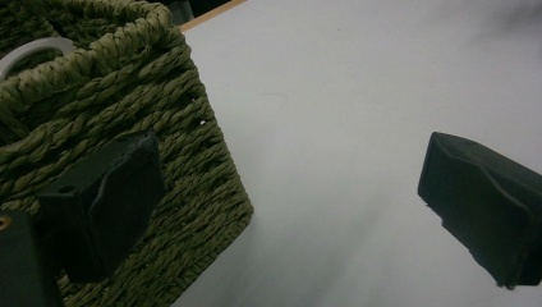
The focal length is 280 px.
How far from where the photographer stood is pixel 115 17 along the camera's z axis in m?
0.11

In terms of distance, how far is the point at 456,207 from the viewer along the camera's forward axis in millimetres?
76

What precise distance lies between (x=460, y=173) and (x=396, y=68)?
0.21 metres

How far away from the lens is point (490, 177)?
6.6 centimetres

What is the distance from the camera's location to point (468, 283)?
12.4cm

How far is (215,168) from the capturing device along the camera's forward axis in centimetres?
12.9

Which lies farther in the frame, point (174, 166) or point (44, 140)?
point (174, 166)

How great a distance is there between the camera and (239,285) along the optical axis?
14.1 cm

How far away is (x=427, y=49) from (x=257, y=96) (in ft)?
0.58

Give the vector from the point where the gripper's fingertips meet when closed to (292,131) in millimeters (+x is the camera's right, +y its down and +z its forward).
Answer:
(12, -13, 112)

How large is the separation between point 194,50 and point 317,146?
0.26 m

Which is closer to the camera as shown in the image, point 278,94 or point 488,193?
point 488,193

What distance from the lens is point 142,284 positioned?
0.404 ft

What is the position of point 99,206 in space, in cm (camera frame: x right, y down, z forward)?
(-3.8, 1.2, 6.1)

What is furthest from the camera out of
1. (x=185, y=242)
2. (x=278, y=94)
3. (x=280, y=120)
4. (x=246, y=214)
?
(x=278, y=94)

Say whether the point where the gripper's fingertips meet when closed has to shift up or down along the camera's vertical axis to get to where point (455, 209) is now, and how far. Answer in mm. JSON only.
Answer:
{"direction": "down", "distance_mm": 20}

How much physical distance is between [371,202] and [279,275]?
2.65 inches

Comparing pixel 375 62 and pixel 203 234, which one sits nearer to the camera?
pixel 203 234

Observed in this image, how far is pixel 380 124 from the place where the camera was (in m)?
0.21

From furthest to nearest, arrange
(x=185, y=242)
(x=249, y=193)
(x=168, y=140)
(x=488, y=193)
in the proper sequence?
1. (x=249, y=193)
2. (x=185, y=242)
3. (x=168, y=140)
4. (x=488, y=193)

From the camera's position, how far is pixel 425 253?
136mm

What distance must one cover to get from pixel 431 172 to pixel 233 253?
111mm

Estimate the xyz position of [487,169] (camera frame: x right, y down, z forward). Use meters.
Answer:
(0.053, 0.004, 0.067)

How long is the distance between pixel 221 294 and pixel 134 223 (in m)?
0.09

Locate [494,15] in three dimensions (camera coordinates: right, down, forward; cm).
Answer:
(24.3, -15.0, 30.1)

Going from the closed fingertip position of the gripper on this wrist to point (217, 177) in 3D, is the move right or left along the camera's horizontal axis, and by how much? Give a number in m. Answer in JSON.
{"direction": "left", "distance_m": 0.030}

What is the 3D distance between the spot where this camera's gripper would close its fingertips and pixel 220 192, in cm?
4.9
